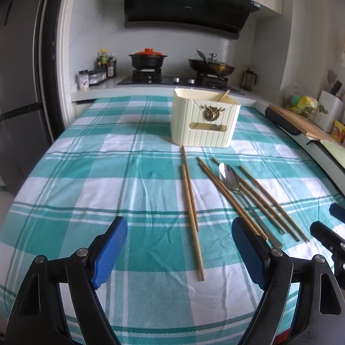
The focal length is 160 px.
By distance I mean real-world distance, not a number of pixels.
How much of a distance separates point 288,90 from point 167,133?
93.6 centimetres

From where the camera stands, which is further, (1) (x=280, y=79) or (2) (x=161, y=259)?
(1) (x=280, y=79)

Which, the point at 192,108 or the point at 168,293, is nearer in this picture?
the point at 168,293

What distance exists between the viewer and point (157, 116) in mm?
563

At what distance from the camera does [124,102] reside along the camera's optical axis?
682 millimetres

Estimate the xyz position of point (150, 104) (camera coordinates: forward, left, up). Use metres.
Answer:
(0.667, 0.098, 0.293)

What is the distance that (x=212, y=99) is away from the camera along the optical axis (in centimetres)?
44.8

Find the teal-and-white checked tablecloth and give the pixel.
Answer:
[79, 170]

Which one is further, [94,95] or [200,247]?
[94,95]

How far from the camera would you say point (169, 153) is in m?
0.38

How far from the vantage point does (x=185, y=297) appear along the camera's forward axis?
5.96 inches

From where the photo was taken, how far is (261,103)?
74.8cm

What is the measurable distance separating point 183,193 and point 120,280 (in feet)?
0.58

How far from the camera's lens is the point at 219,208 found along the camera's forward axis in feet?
0.86

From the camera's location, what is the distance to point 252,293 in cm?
14.9

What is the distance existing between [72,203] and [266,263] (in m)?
0.29

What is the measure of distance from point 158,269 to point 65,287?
0.423 feet

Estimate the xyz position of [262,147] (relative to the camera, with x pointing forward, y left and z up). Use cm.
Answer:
(45.8, -28.5, 8.2)
